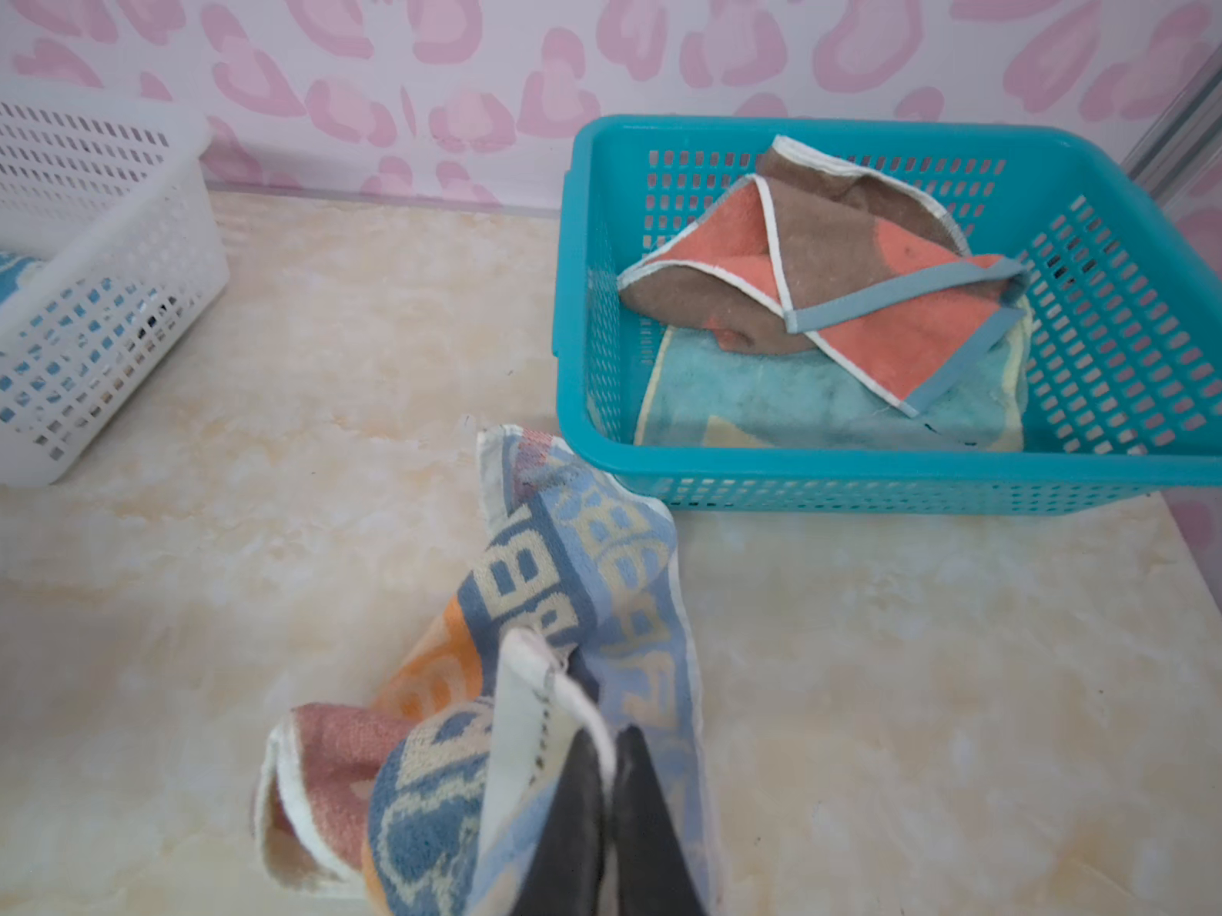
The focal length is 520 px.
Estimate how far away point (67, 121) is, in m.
0.359
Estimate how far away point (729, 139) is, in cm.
34.9
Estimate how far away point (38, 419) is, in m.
0.290
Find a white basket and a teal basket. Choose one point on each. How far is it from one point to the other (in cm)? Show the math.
White basket: at (41, 168), depth ≈ 38.9 cm
Teal basket: at (1165, 392), depth ≈ 28.4 cm
Offset in the image plane ≈ 75.3 cm
Depth offset = 38.9 - 28.4 = 10.5 cm
Distance = √(offset in the image plane² + depth offset²) = √(75.3² + 10.5²) = 76.0 cm
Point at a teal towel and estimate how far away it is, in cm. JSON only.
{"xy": [724, 399], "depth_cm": 35.0}
